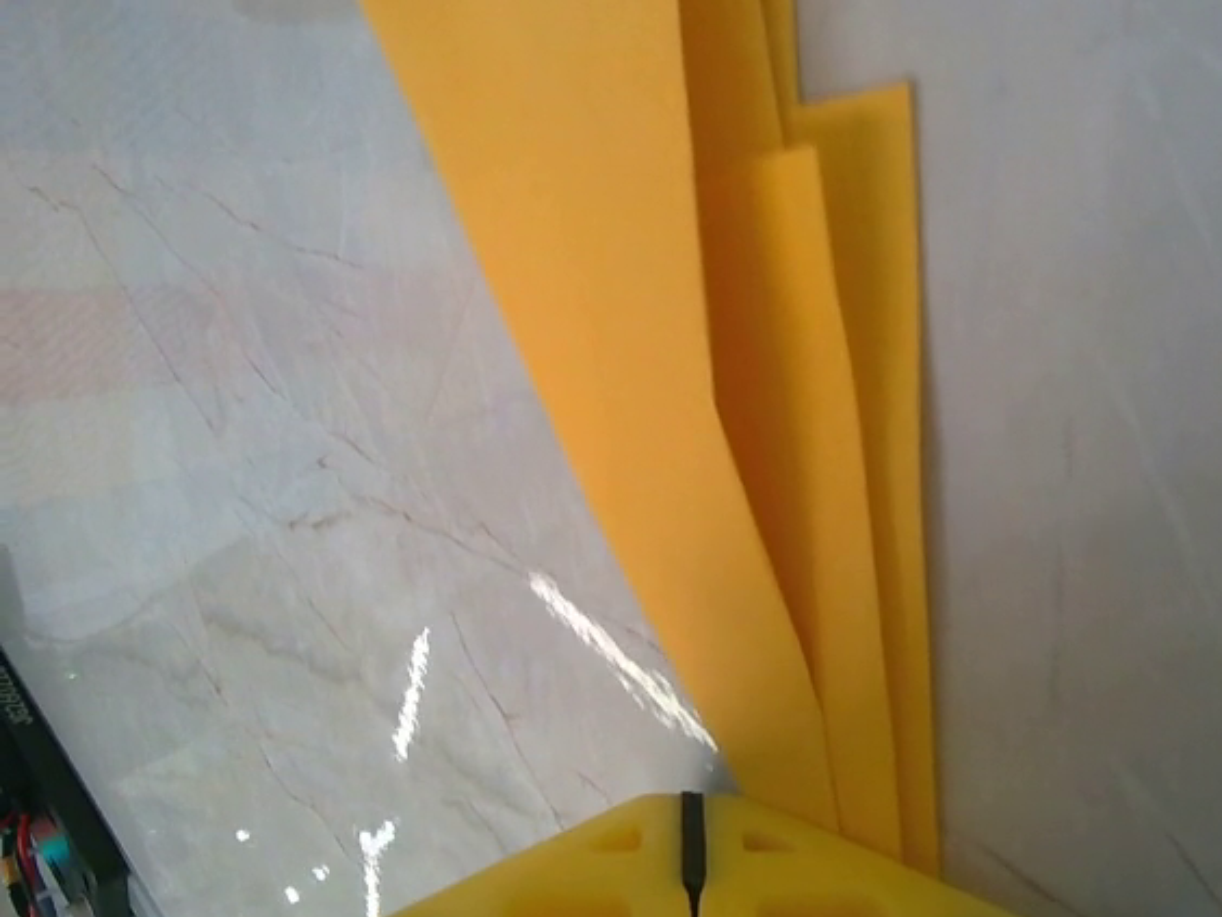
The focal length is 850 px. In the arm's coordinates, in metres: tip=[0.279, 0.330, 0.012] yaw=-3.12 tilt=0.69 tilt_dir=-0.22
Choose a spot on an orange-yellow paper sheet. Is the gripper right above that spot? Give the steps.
Orange-yellow paper sheet: pixel (551, 107)
Where the gripper would land: (713, 830)
Error right in the picture: about -0.011 m
Error up in the picture: about 0.074 m
Picture right, in the arm's axes = (cos(yaw), sin(yaw)) = (cos(-3.12), sin(-3.12)) = (-1.000, -0.022)
Picture up, in the arm's axes = (-sin(yaw), cos(yaw)) = (0.022, -1.000)
Move = error right * picture right + error up * picture up = -0.011 * (-1.000, -0.022) + 0.074 * (0.022, -1.000) = (0.013, -0.074) m
Goal = tip + move = (0.279, 0.330) + (0.013, -0.074) = (0.292, 0.256) m
Length of the move = sqrt(0.013^2 + (-0.074)^2) = 0.075 m
Lined up (within 0.02 m)? 0.075 >= 0.02, so no
